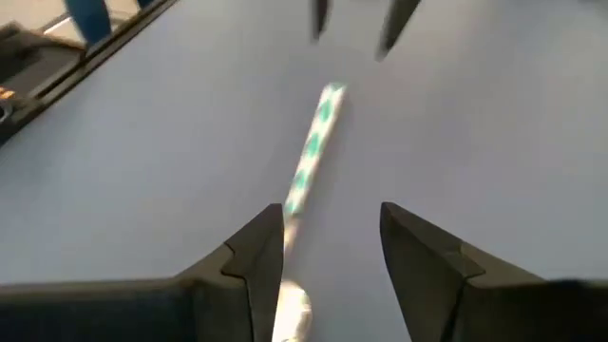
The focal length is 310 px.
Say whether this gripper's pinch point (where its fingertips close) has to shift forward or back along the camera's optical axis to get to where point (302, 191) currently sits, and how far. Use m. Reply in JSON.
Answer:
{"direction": "forward", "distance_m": 0.055}

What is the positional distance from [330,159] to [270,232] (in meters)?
0.102

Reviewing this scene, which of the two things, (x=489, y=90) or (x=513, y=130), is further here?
(x=489, y=90)

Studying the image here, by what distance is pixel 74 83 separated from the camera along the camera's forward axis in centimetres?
21.9

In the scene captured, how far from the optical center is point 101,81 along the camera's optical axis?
0.221m

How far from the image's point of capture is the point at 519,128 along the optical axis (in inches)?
7.53

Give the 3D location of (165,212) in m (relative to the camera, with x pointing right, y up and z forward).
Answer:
(-0.070, -0.022, 0.157)

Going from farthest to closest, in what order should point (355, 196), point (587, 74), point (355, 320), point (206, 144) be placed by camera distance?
point (587, 74) > point (206, 144) > point (355, 196) > point (355, 320)

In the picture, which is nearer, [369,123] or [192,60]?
[369,123]

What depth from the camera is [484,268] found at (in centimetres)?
6.2

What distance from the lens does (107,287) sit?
35 millimetres

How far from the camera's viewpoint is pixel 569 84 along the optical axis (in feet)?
0.714

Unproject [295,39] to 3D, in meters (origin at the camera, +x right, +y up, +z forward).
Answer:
(-0.005, 0.107, 0.253)

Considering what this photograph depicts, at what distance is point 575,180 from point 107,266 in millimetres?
244

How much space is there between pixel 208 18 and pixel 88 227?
20.6 centimetres

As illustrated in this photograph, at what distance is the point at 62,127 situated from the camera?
0.193m

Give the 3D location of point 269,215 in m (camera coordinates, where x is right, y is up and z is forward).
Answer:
(-0.010, -0.014, 0.093)

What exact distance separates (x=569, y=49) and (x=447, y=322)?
284 mm

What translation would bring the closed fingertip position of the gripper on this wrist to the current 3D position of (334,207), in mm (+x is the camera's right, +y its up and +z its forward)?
(6, -1, 49)

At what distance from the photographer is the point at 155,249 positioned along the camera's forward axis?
14.5 cm

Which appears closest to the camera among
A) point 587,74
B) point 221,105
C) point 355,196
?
point 355,196

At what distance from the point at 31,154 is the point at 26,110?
0.035 metres

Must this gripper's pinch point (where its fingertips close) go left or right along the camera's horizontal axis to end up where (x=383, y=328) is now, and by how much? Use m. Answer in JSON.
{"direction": "right", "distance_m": 0.023}

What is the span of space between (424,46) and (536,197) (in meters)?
0.145

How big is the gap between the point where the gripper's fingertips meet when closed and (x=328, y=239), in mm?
42

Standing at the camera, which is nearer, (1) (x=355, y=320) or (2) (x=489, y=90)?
(1) (x=355, y=320)

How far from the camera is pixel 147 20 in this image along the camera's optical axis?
27.1 cm
